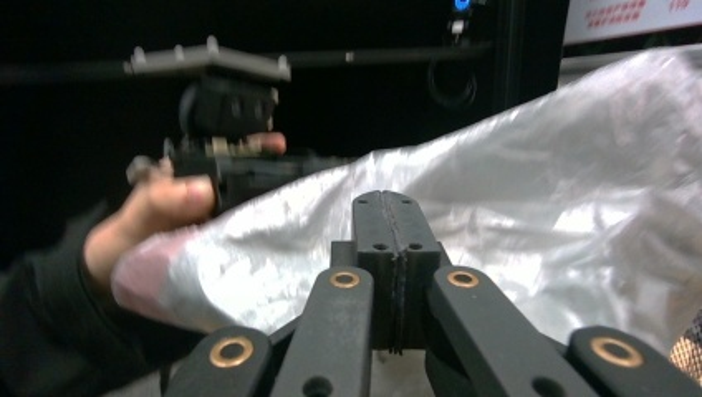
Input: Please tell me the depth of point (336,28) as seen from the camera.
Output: Point (336,28) has a depth from the camera of 51.9 in.
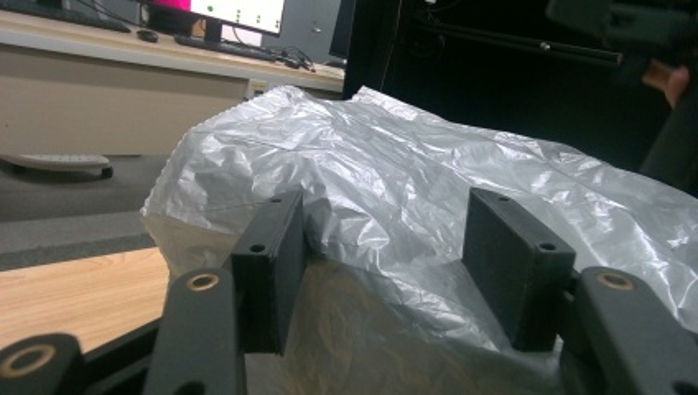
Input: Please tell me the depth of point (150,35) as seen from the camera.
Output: Point (150,35) has a depth from the camera of 52.6 in.
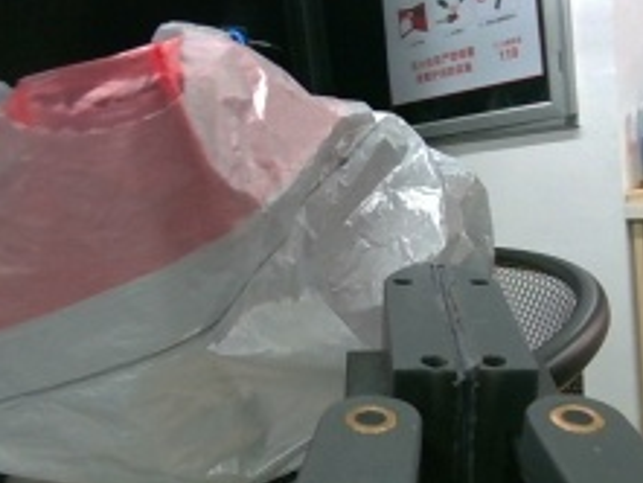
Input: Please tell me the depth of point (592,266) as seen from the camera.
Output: Point (592,266) has a depth from the camera of 61.3 in.
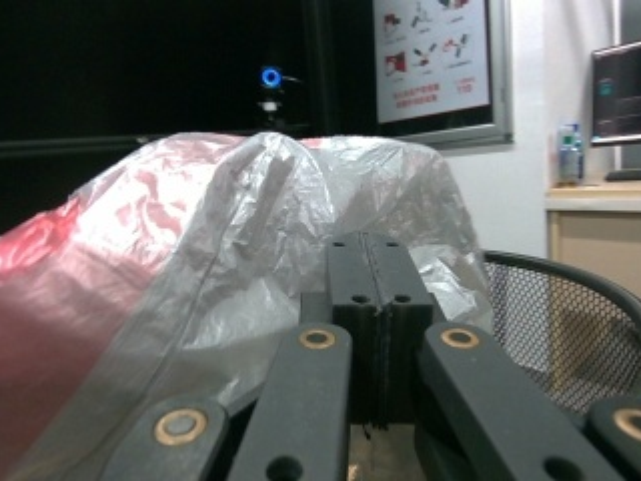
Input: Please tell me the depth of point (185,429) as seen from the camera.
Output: Point (185,429) has a depth from the camera of 2.2 in.
